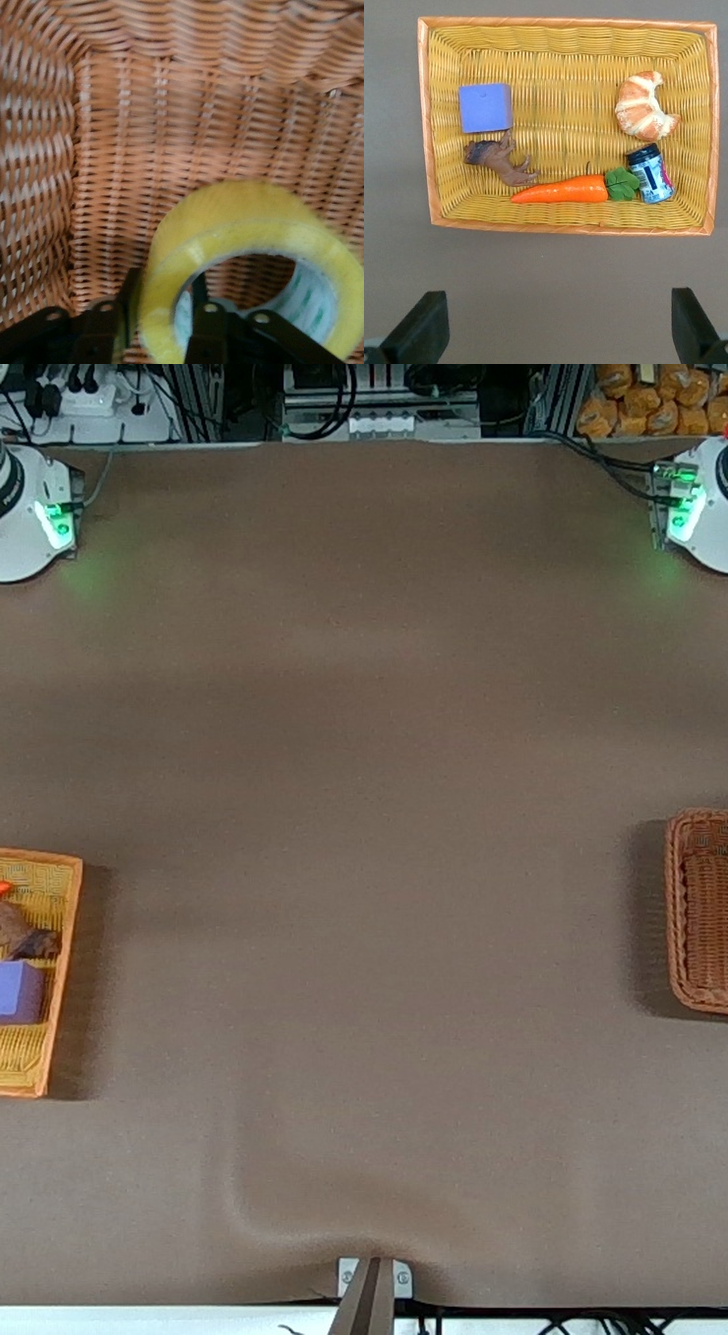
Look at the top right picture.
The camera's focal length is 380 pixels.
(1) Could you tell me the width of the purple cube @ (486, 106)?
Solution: 0.067 metres
